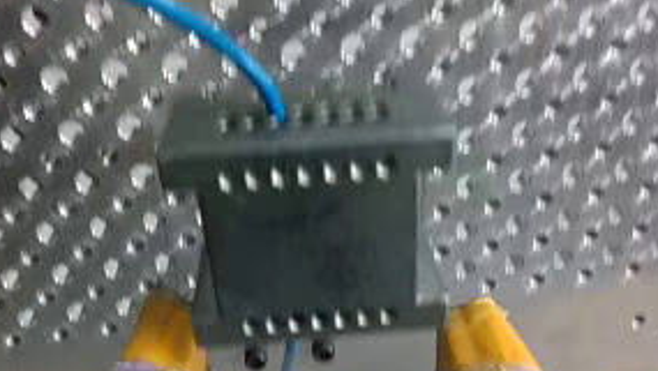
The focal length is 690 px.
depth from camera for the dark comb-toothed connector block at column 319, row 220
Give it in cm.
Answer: 10.4 centimetres
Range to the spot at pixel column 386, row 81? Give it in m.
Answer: 0.243 metres
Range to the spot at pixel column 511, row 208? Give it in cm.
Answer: 27.4 centimetres
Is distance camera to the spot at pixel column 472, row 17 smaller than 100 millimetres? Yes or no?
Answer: no
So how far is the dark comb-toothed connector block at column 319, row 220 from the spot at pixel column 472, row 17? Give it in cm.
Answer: 15.2 centimetres
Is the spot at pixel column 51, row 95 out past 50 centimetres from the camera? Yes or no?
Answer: no
